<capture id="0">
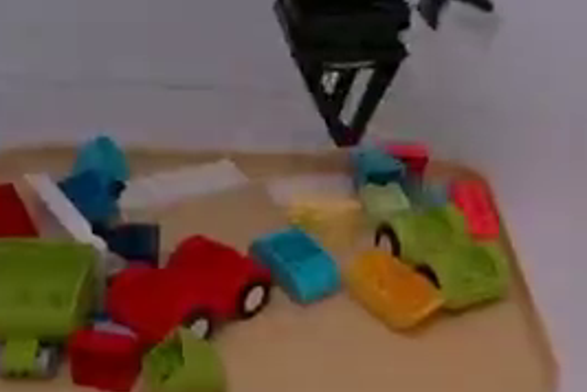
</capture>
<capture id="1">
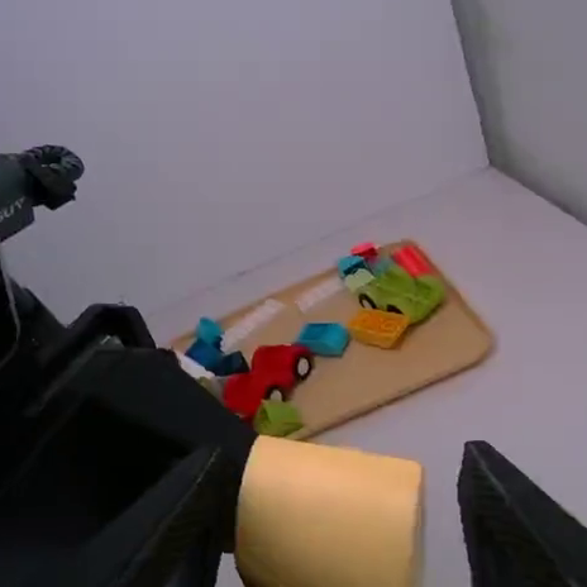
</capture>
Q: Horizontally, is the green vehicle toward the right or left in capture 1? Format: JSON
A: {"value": "right"}
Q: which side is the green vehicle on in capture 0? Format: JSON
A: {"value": "right"}
